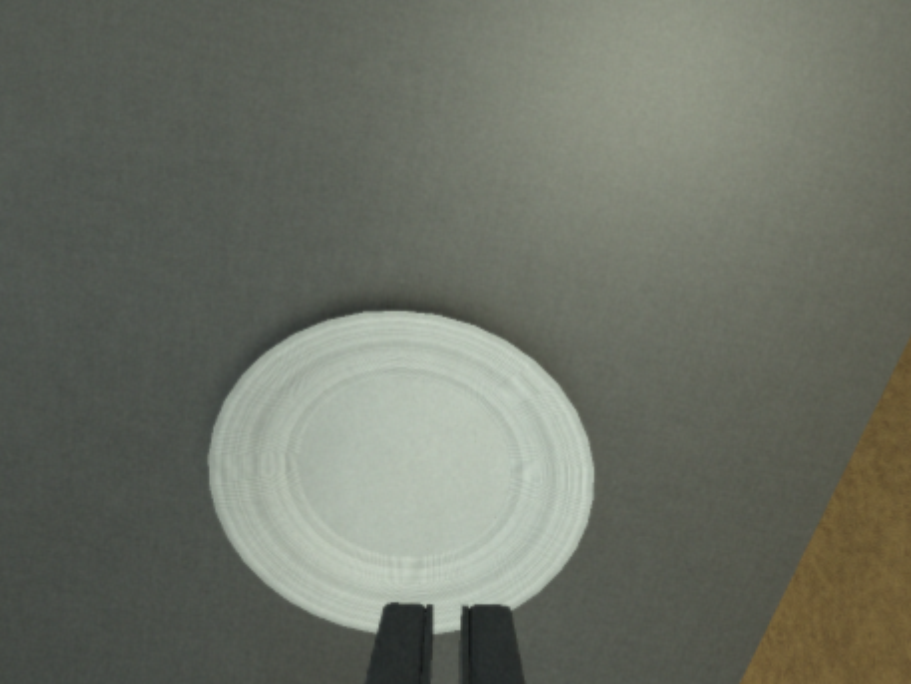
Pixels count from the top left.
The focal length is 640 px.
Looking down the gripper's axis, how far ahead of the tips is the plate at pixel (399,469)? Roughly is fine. Roughly 10 in
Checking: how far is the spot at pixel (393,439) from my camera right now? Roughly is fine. Roughly 16 in
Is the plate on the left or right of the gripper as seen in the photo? Left
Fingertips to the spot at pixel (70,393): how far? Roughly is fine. Roughly 15 in
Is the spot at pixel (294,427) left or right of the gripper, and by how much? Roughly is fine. Left: 4 in
